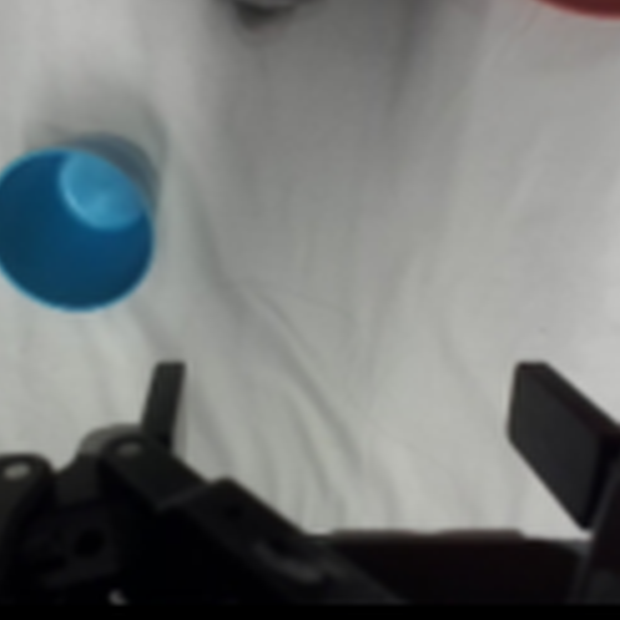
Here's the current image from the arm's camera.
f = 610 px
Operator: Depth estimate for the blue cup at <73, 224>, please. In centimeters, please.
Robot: About 34.0 centimeters.
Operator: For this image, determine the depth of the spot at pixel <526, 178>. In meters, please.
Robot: It's about 0.357 meters away.
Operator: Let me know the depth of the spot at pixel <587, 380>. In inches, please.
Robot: 16.5 inches or so.
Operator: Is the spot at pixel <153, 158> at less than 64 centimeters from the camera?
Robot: Yes
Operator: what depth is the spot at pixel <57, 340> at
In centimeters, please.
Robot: Roughly 38.1 centimeters.
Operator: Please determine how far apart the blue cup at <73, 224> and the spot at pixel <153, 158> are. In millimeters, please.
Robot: It's about 61 millimeters.
